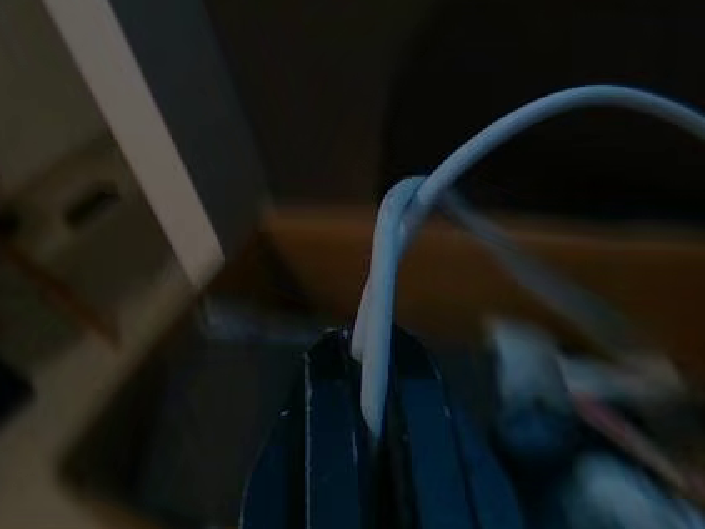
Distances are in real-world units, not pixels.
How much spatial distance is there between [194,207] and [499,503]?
29.82 inches

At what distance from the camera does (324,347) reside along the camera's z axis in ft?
0.308

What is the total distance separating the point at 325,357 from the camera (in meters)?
0.092

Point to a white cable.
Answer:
[390,296]

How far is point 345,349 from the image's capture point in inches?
3.71

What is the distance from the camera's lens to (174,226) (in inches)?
33.90

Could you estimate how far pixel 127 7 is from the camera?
0.641 metres

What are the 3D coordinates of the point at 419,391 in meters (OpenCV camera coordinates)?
(0.008, 0.016, 0.084)

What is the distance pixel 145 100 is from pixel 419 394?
26.98 inches

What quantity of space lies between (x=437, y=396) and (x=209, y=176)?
2.384ft

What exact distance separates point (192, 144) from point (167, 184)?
7.8 cm

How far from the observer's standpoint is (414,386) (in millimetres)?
85

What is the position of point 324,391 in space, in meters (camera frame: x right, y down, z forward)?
(-0.004, 0.016, 0.085)

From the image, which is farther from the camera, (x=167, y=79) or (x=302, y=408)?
(x=167, y=79)

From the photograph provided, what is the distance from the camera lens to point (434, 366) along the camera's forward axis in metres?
0.089

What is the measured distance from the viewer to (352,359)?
91 mm
